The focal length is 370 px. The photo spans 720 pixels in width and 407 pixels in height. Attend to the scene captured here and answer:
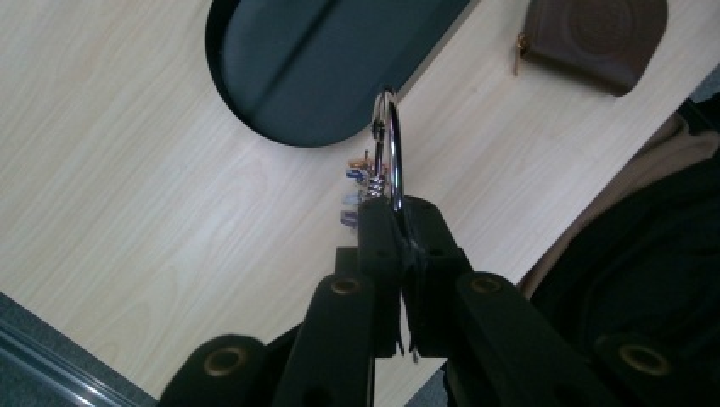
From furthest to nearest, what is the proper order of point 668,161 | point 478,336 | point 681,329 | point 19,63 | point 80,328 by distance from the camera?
point 668,161 > point 681,329 > point 80,328 > point 19,63 > point 478,336

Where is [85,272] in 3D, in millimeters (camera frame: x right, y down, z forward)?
(-245, 61, 326)

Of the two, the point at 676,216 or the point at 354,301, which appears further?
the point at 676,216

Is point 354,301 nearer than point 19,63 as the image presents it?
Yes

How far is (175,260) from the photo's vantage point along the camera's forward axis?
32.8cm

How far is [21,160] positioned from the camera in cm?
31.0

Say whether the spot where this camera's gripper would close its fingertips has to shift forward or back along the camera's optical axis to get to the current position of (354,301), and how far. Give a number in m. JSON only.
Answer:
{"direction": "back", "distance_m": 0.046}

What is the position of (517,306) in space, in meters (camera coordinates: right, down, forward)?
(0.028, 0.018, 0.065)

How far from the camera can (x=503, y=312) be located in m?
0.06

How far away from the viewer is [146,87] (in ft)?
1.01

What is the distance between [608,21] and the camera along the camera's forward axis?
288 mm

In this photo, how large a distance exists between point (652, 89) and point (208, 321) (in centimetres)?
45.2

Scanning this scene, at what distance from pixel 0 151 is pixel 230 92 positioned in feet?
0.66

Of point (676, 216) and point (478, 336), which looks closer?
point (478, 336)

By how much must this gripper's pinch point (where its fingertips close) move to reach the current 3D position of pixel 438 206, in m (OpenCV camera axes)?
(0.061, -0.006, 0.218)

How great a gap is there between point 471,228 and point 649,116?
7.38 inches

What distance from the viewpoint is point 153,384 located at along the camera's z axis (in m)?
0.34

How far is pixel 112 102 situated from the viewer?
1.008 ft

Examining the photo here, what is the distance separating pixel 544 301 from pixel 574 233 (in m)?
0.08

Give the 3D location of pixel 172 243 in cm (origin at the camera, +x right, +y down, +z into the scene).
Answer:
(-16.7, 3.5, 32.6)

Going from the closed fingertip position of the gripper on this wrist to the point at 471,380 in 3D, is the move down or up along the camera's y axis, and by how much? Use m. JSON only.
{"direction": "down", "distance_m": 0.025}

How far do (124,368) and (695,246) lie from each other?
560 mm

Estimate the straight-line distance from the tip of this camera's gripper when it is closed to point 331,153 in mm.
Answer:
216

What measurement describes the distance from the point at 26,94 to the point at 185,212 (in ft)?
0.52

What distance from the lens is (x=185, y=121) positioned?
312 millimetres

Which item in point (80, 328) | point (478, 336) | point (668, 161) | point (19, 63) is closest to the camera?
point (478, 336)

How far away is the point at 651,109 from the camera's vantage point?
32.6cm
